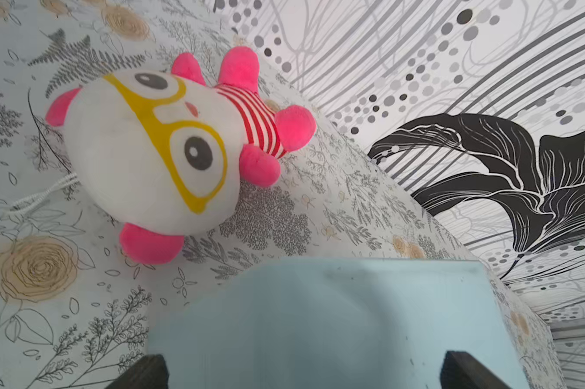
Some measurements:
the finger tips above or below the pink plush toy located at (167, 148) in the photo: Below.
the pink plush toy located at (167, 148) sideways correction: 8.4 cm to the left.
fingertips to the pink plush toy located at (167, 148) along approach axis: 11.7 cm.
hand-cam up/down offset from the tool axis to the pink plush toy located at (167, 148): 3.1 cm up.
